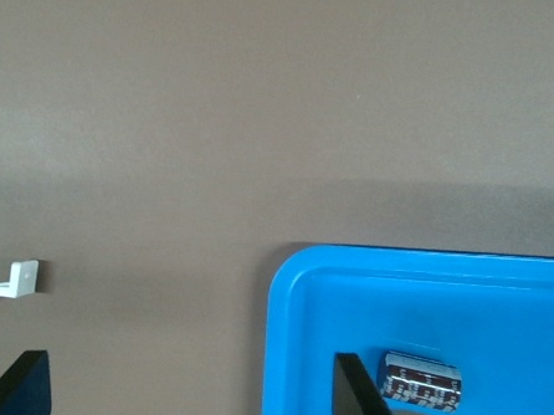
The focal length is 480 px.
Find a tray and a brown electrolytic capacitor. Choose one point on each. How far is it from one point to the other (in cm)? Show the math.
Tray: at (524, 324), depth: about 32.1 cm
Brown electrolytic capacitor: at (425, 383), depth: about 30.3 cm
Difference across the image: about 8.1 cm
Depth difference = 32.1 - 30.3 = 1.8 cm
Straight-line distance = sqrt(difference across the image^2 + depth difference^2) = sqrt(8.1^2 + 1.8^2) = 8.3 cm
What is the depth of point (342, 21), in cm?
33.0
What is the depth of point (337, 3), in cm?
33.0
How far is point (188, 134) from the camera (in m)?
0.347
